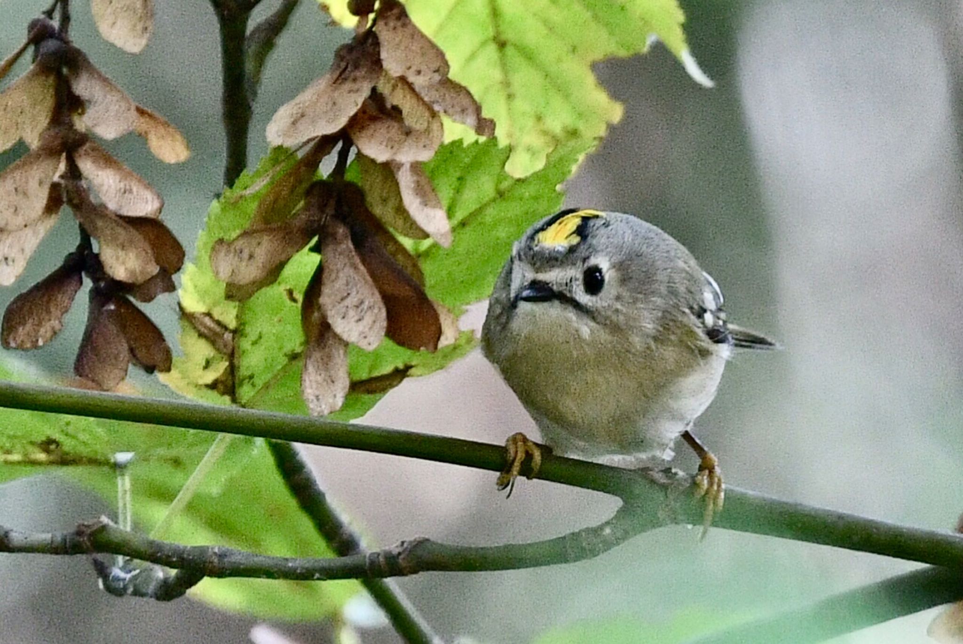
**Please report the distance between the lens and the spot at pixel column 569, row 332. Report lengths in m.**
0.437 m.

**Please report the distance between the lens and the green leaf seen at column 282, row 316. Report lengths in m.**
0.313 m.

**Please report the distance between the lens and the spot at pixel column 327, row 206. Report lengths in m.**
0.289 m.

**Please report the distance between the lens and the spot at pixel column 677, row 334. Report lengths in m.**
0.453 m.

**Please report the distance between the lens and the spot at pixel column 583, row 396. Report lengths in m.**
0.431 m.

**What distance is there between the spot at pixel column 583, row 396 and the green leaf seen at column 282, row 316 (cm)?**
13.4 cm.

